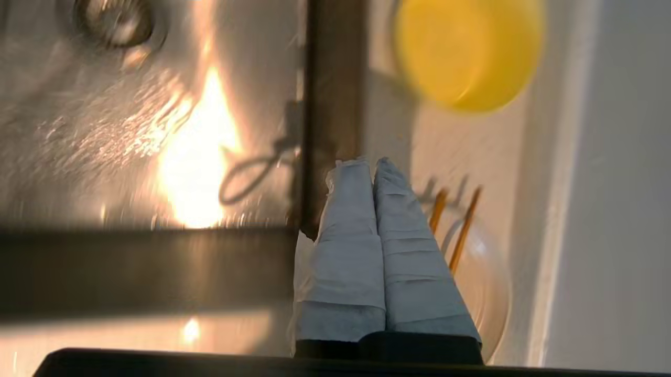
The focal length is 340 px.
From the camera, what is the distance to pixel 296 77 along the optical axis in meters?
0.48

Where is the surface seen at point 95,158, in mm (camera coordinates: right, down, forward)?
(-310, -41, 429)

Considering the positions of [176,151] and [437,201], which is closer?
[437,201]

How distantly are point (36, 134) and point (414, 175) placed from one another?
1.496ft

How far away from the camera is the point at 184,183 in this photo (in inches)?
17.88

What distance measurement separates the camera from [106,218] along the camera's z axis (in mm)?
434

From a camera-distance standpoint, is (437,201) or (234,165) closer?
(437,201)

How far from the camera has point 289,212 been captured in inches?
19.48

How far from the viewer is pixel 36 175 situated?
41.4cm

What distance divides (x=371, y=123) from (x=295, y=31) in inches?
9.83

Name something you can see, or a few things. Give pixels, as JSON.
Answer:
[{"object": "cream plate", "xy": [487, 293]}, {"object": "yellow bowl", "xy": [466, 50]}, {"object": "brown chopsticks", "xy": [464, 228]}]

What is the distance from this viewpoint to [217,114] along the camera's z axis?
458 mm

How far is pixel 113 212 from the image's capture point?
0.43 m

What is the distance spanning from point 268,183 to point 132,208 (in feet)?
0.58

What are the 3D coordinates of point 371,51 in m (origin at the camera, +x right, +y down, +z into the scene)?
(0.030, -0.123, 0.299)

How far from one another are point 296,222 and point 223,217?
0.339 feet

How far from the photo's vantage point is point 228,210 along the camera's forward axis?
47.2cm
